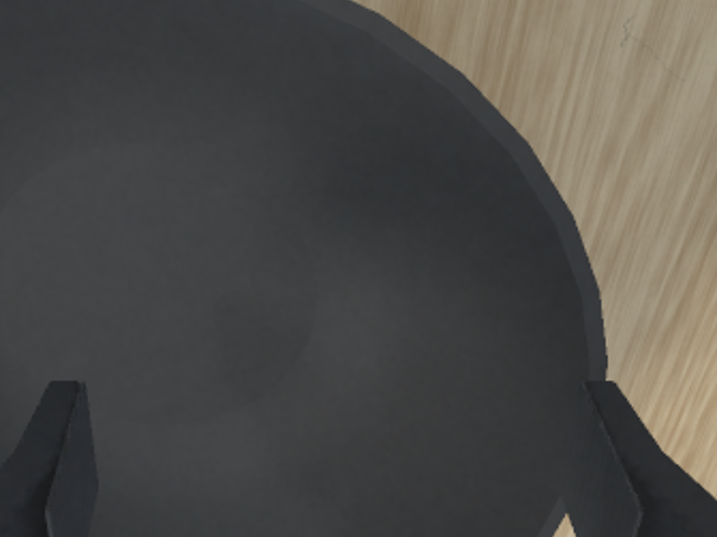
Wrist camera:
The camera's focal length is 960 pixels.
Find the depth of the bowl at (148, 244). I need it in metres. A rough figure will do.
0.20 metres
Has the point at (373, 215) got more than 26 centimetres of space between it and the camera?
nope
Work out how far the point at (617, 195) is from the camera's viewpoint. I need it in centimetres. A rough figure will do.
20 centimetres
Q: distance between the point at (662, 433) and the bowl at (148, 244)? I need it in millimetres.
133 millimetres
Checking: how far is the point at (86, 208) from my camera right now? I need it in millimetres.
194 millimetres
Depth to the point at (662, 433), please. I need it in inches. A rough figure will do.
9 inches
